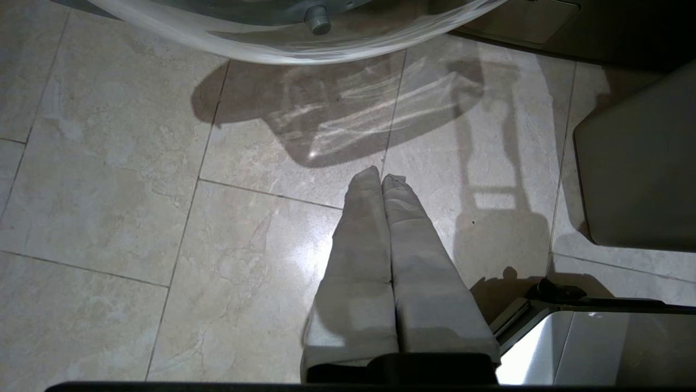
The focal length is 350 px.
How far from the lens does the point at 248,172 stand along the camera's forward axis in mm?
676

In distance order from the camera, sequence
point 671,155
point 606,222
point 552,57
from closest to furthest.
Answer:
point 671,155
point 606,222
point 552,57

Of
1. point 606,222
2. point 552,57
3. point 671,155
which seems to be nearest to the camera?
point 671,155

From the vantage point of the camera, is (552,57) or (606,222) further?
(552,57)

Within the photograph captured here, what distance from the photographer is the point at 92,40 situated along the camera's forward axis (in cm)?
70.5

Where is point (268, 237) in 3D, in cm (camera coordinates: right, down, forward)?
(-14.4, 6.6, 66.3)

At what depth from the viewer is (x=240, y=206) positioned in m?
0.669

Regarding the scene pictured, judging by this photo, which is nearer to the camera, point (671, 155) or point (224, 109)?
point (671, 155)

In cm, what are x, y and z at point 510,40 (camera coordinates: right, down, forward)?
(31.8, -31.3, 67.5)

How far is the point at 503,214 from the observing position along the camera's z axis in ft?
2.195

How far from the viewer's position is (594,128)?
61.8 centimetres

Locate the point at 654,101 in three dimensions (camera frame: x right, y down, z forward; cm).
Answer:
(42.8, -13.9, 48.1)

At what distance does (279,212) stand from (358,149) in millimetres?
193

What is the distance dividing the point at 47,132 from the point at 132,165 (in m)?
0.182

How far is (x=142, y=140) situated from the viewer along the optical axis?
0.681 m

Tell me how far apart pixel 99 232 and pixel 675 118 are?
3.058 feet

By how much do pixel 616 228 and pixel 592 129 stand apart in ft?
0.588

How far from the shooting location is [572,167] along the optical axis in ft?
2.225

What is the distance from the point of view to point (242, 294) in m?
0.652

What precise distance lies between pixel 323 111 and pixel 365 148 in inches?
4.36

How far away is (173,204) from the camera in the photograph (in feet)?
2.190

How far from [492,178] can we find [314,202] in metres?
0.345
